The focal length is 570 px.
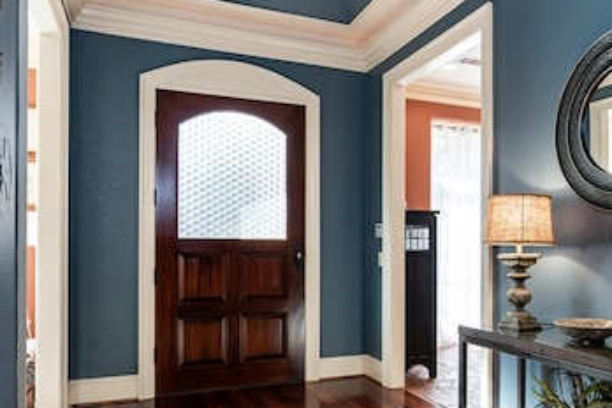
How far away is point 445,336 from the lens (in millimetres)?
5776

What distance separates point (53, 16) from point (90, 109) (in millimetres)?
752

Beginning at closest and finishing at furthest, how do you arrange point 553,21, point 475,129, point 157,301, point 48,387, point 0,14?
point 0,14
point 553,21
point 48,387
point 157,301
point 475,129

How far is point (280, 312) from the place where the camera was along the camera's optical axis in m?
4.43

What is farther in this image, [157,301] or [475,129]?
[475,129]

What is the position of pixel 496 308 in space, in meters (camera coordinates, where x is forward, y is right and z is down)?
(2.90, 1.01, 0.56)

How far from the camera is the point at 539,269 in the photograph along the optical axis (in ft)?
8.61

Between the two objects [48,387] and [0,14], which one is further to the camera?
[48,387]

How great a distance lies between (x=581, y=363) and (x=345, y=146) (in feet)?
10.2

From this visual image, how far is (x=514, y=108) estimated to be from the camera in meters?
2.87

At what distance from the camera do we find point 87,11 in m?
4.15

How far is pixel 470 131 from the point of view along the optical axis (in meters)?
5.90

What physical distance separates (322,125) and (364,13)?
0.93 m

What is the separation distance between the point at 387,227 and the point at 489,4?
177cm

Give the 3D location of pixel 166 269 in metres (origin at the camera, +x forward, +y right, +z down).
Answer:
(4.22, -0.96, 0.48)

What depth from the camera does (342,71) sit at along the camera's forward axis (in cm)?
476

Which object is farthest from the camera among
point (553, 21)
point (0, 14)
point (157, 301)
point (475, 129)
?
point (475, 129)

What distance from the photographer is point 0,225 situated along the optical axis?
2.16m

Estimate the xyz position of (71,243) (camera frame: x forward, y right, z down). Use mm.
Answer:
(4067, -1519, 276)

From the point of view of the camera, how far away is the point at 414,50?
3.97 m

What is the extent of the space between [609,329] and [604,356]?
17 cm

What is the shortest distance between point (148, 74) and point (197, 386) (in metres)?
2.22

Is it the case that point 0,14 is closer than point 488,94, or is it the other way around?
point 0,14
